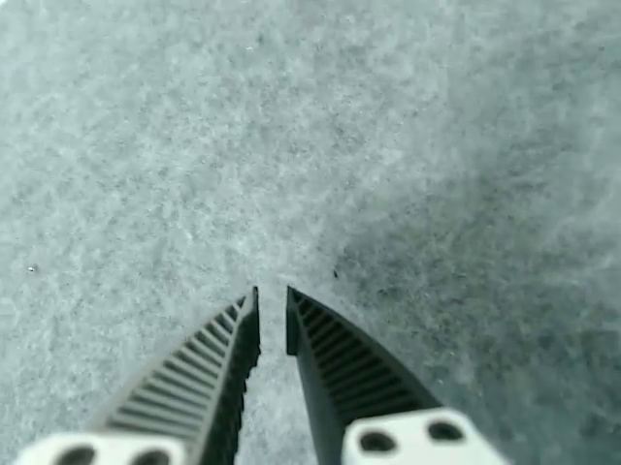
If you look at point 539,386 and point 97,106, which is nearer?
point 539,386

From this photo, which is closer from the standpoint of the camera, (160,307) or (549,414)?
(549,414)

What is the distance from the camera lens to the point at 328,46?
0.174 m

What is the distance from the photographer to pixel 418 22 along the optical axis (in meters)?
0.161

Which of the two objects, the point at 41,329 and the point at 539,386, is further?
the point at 41,329

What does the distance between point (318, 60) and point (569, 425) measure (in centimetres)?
14.7

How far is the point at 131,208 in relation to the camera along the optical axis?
19.9 cm

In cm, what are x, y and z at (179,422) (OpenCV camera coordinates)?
(-2.1, 3.3, 7.6)

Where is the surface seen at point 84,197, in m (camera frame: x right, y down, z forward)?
(-0.105, -0.015, 0.215)

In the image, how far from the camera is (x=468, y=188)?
144 mm

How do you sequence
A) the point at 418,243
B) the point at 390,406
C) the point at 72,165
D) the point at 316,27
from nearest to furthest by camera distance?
the point at 390,406, the point at 418,243, the point at 316,27, the point at 72,165

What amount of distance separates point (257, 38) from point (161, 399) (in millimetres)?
156

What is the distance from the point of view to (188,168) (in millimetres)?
190

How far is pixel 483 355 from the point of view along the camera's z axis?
0.131m

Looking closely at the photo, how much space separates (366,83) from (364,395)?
11.8cm

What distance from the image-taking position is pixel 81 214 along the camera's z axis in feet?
0.701

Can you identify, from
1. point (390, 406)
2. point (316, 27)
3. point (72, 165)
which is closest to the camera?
point (390, 406)

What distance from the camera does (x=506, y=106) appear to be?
14.5 centimetres

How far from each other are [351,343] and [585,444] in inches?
2.92

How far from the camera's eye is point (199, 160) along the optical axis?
0.189 meters

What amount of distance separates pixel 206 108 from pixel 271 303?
0.301 feet

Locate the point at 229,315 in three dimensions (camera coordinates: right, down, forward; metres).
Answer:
(-0.018, 0.022, 0.109)

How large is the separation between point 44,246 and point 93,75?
92 mm
